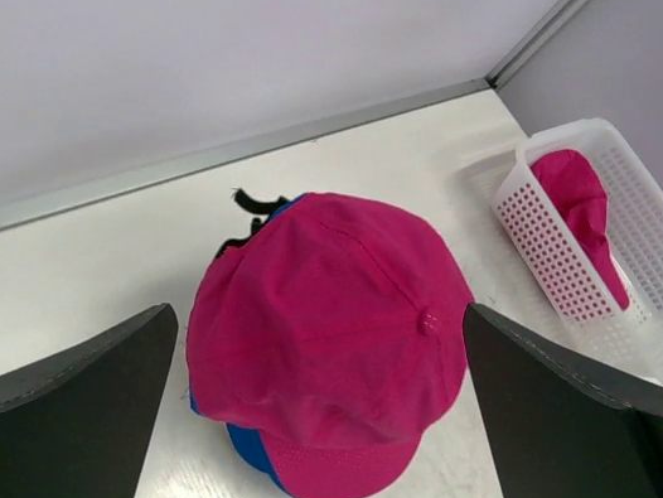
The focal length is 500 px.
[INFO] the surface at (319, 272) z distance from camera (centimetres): 26.9
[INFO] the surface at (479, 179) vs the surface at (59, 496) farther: surface at (479, 179)
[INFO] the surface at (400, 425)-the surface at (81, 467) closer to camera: surface at (81, 467)
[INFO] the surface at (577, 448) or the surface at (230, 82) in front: surface at (577, 448)
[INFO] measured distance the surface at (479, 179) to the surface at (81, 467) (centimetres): 70.4
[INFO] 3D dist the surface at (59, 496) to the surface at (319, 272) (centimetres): 19.2
